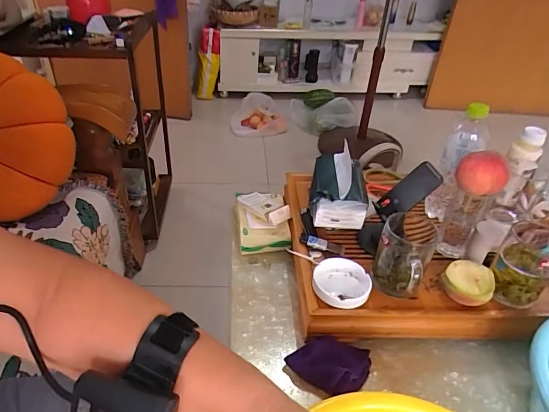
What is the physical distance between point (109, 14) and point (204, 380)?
116.2 centimetres

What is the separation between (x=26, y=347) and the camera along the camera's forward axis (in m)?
0.293

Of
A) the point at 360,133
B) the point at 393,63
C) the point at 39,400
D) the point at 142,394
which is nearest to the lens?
the point at 142,394

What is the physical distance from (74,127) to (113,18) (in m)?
0.381

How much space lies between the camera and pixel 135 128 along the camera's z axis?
4.018ft

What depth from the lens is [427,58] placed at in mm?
2387

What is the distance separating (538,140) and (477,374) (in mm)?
447

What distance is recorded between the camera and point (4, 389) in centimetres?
45.0

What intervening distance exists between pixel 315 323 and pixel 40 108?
713 mm

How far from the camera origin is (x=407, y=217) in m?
0.645

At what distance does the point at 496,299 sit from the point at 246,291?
392 millimetres

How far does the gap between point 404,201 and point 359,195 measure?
7.5 centimetres

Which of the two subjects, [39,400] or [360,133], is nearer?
[39,400]

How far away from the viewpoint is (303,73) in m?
2.372

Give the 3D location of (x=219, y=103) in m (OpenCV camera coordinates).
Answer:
(-0.324, -0.602, 2.287)

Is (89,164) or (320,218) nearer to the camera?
(320,218)

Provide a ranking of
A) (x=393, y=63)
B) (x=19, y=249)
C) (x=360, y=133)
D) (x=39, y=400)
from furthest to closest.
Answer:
1. (x=393, y=63)
2. (x=360, y=133)
3. (x=39, y=400)
4. (x=19, y=249)

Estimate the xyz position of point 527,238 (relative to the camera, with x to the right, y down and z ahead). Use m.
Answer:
(0.393, 0.051, 0.647)

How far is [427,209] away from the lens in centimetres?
78.0

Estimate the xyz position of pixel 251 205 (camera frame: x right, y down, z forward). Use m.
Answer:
(-0.048, 0.000, 0.797)

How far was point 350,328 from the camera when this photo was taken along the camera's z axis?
24.02 inches

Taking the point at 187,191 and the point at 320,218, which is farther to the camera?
the point at 187,191

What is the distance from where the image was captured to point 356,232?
742 millimetres
